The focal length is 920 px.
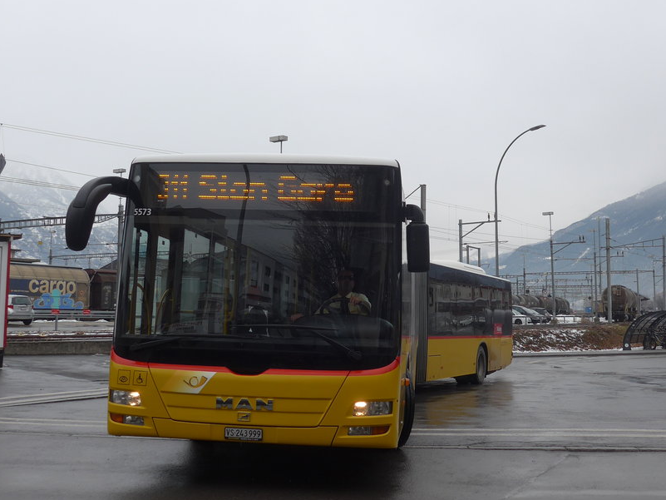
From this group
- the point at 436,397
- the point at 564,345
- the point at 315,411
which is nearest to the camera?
the point at 315,411

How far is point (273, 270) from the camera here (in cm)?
781

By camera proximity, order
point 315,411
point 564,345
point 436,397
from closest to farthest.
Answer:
point 315,411 < point 436,397 < point 564,345

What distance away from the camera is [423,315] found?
52.4ft

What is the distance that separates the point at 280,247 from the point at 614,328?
4857cm

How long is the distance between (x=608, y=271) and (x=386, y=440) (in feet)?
161

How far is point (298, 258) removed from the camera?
25.7 ft

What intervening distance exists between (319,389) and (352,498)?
3.02ft

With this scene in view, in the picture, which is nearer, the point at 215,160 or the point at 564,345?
the point at 215,160

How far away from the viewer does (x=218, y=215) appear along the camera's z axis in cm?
806

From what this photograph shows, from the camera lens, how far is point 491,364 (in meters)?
21.7

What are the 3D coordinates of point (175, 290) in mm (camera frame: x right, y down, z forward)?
(-1351, 348, 7885)

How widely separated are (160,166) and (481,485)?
401 cm

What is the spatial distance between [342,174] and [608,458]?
4.20 metres

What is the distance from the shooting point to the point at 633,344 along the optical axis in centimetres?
4888

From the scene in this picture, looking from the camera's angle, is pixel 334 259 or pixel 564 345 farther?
pixel 564 345

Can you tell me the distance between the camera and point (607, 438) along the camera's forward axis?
1112 centimetres

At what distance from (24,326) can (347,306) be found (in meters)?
41.8

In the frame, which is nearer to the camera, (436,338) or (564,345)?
(436,338)

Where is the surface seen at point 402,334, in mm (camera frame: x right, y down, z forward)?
(635, 770, 8368)

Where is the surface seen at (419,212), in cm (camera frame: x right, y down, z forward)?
(77, -34, 820)

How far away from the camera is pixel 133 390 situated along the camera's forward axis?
25.6ft

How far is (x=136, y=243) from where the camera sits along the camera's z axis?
8103 millimetres
